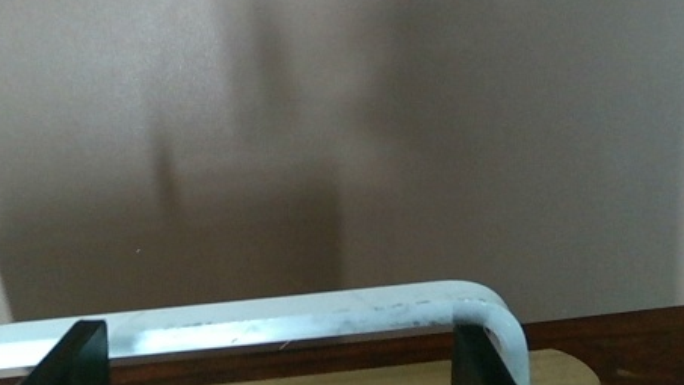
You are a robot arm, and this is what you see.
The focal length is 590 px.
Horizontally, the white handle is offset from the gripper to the left.
